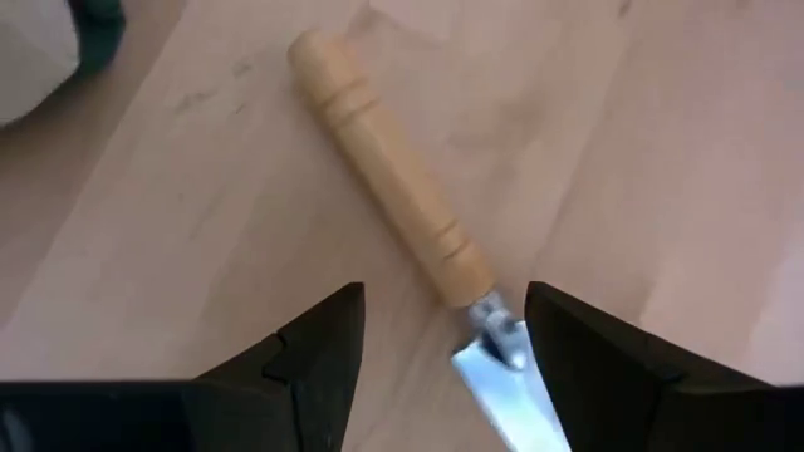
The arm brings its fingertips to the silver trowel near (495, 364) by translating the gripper two centimetres right, three centimetres down and one centimetre forward.
